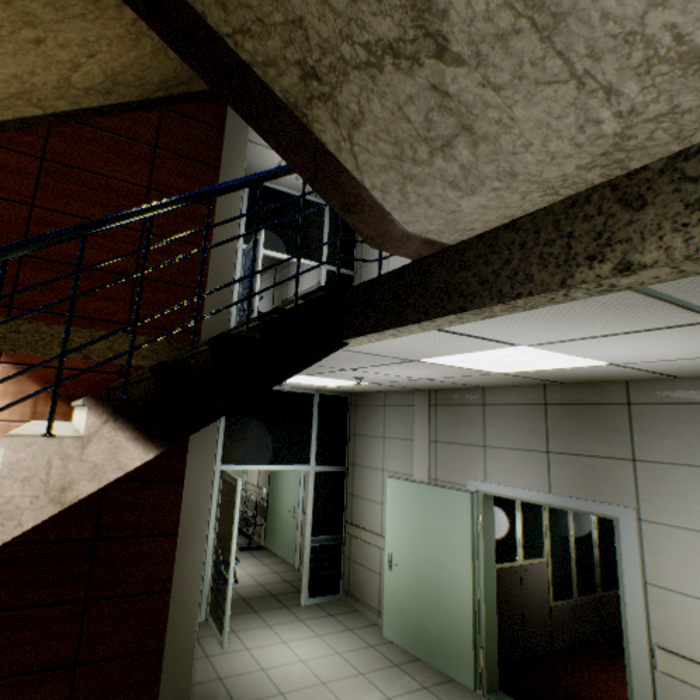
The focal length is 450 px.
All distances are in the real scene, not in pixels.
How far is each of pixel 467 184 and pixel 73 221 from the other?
4.19 metres

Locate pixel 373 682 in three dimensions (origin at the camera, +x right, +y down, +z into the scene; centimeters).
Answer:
(23, 364, 526)

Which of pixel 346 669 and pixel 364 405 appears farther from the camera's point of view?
pixel 364 405

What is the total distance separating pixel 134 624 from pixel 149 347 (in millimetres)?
2555

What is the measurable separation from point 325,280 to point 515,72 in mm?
7007

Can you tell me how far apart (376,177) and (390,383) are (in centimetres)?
428

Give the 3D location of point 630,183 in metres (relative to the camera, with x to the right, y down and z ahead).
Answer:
(0.79, -0.48, 1.32)

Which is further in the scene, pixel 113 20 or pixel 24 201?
pixel 24 201

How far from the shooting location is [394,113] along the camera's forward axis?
136 cm

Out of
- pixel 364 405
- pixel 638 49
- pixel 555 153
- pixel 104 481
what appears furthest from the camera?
pixel 364 405

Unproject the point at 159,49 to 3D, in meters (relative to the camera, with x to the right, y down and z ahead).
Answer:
(-1.75, -2.76, 3.81)

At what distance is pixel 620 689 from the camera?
5661 mm

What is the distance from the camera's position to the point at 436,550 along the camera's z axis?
230 inches

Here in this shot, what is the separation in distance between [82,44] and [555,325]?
4073 mm

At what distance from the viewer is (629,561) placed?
419cm

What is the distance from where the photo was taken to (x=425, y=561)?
595 centimetres

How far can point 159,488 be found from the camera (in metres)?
4.39

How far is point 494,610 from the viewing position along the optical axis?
214 inches

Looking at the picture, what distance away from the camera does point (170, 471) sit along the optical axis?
176 inches

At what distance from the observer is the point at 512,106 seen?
3.90 feet

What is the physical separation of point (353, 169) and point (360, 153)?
0.27 ft

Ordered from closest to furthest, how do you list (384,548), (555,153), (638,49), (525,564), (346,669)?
(638,49), (555,153), (346,669), (525,564), (384,548)

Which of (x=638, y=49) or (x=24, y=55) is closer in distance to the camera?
(x=638, y=49)
